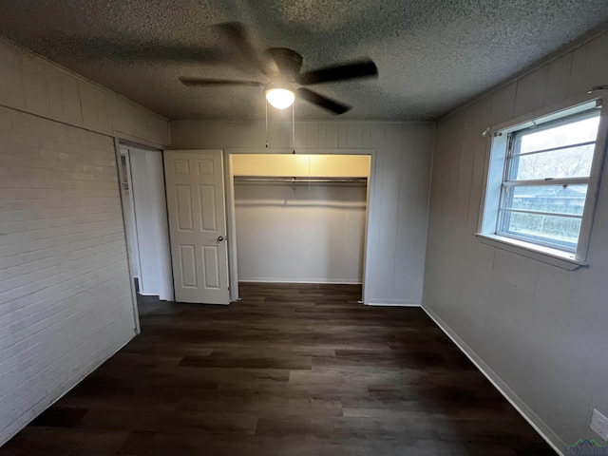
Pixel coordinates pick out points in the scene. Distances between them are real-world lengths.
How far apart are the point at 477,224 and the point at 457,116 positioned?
1.19 metres

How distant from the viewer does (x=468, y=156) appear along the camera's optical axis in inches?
94.5

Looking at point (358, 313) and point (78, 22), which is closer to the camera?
point (78, 22)

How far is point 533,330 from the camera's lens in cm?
167

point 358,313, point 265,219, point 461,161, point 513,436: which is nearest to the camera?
point 513,436

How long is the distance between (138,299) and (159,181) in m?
1.70

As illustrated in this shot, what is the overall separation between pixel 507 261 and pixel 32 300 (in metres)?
3.38

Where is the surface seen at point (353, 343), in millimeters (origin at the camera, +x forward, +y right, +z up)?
(2529, 508, -1175)

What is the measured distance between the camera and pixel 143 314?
309cm

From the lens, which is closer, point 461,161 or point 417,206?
point 461,161

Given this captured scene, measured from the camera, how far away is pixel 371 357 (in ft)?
7.59

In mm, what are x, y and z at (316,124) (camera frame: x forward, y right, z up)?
(3117, 161, 1293)

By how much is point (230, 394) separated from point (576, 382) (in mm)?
2164

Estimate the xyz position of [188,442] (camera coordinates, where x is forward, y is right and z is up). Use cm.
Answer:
(153, -71, -131)

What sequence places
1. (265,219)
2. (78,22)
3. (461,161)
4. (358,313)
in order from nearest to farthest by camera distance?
1. (78,22)
2. (461,161)
3. (358,313)
4. (265,219)

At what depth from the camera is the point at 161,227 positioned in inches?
131

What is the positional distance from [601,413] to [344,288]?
115 inches

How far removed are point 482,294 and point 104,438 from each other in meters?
2.96

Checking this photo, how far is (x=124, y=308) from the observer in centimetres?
250

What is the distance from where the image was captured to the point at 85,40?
1.47 metres

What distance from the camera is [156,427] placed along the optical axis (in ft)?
5.31

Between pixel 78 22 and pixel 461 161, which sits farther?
pixel 461 161

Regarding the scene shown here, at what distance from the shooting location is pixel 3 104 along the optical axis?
1493 millimetres
